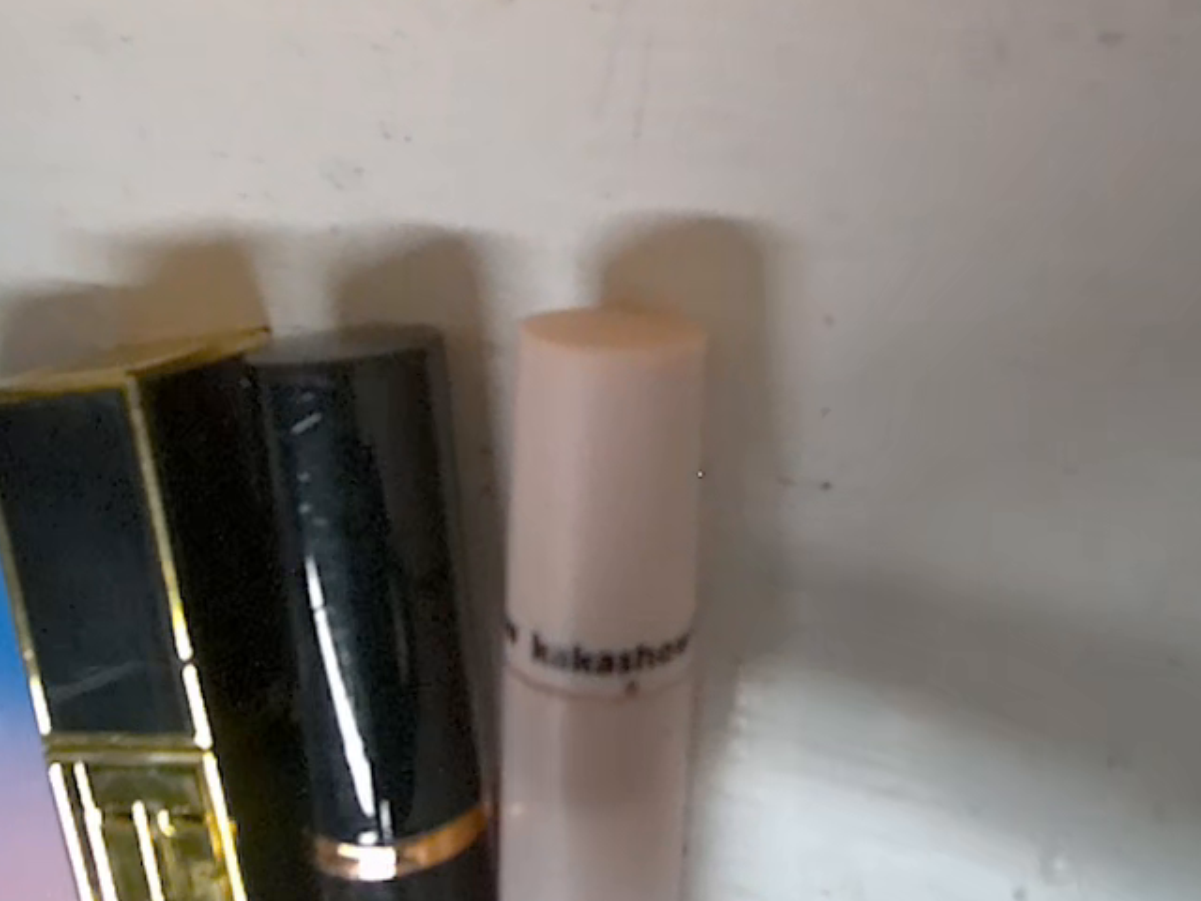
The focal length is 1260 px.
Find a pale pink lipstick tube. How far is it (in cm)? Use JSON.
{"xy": [595, 549], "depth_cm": 11.5}
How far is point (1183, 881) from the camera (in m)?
0.120
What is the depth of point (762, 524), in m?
0.128
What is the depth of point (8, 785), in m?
0.142
